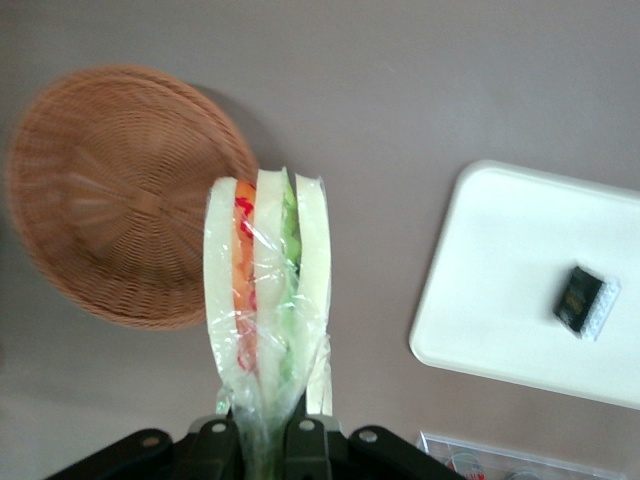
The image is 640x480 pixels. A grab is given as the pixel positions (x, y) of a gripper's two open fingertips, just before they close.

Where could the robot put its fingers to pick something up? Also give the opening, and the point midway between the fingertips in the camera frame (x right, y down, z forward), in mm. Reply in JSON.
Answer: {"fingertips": [[566, 332], [596, 265]], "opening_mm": 88, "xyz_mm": [305, 65, 455]}

